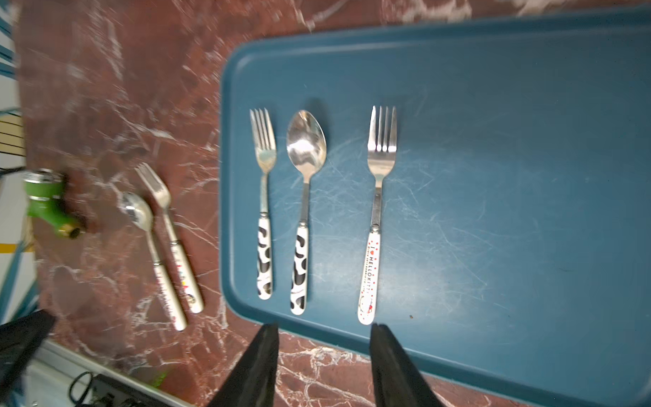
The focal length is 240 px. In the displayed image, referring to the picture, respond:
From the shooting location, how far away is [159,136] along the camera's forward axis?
0.290m

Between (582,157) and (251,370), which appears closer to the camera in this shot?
(251,370)

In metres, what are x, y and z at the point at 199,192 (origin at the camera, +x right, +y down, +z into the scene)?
(-0.150, -0.012, 0.282)

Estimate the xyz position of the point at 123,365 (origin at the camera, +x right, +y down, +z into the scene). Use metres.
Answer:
(-0.307, 0.229, 0.362)

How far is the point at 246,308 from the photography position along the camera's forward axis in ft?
0.902

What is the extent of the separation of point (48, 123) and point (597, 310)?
2.170 ft

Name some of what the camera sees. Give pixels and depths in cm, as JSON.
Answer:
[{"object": "fork", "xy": [379, 196], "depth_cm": 21.4}, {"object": "tray", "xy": [503, 174], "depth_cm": 18.6}]

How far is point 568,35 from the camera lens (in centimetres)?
16.7

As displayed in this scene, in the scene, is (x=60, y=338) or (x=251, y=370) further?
(x=60, y=338)

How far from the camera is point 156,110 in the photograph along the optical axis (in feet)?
0.938

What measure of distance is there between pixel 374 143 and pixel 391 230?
0.074m

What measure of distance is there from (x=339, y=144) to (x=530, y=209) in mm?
158

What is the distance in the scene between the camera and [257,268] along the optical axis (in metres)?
0.253

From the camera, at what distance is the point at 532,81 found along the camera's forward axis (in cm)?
17.5

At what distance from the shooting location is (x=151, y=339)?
1.104ft

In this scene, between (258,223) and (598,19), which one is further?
(258,223)

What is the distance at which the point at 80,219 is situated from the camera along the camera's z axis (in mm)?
351

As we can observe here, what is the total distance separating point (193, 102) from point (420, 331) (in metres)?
0.325
